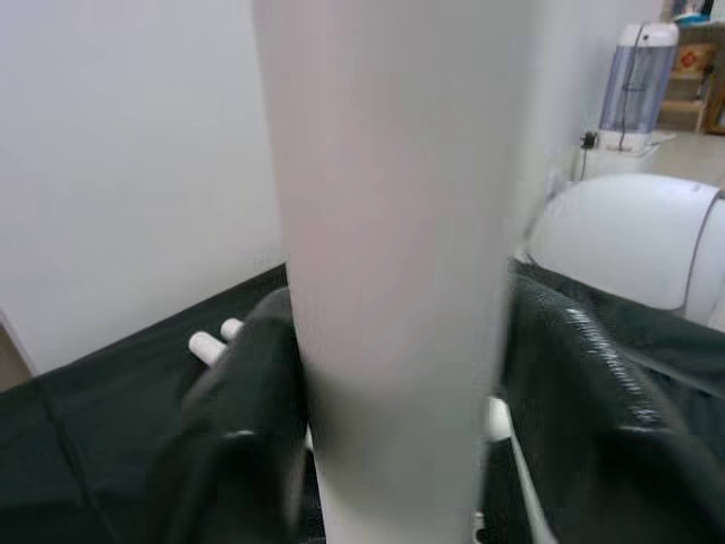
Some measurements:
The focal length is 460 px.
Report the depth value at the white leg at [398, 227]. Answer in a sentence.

The distance from the camera to the white leg at [398, 227] is 5.9 cm.

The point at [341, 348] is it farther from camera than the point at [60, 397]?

No.

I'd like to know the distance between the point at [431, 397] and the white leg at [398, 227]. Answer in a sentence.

In the real scene, the point at [431, 397] and the white leg at [398, 227] are separated by 2.6 cm, point to point.

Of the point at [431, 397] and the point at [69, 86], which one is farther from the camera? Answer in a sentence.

In this photo, of the point at [69, 86] and the point at [431, 397], the more distant one is the point at [69, 86].

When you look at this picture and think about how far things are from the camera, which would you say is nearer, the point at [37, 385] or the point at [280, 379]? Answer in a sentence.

Depth-wise, of the point at [37, 385] and the point at [280, 379], the nearer is the point at [280, 379].

